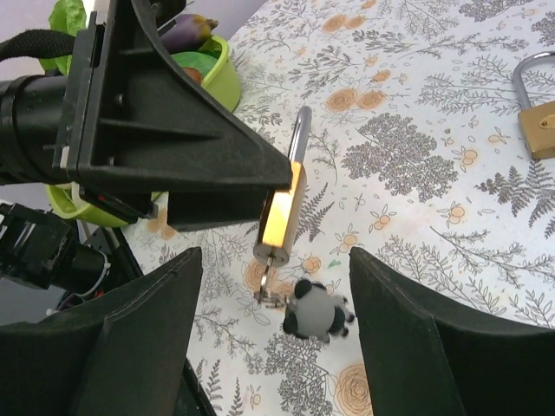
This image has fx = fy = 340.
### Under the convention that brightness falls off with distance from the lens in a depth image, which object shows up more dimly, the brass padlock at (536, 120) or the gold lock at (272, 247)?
The brass padlock.

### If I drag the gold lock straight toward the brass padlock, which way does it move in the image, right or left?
Right.

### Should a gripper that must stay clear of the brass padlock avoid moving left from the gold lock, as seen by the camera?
No.

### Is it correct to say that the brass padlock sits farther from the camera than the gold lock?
Yes.

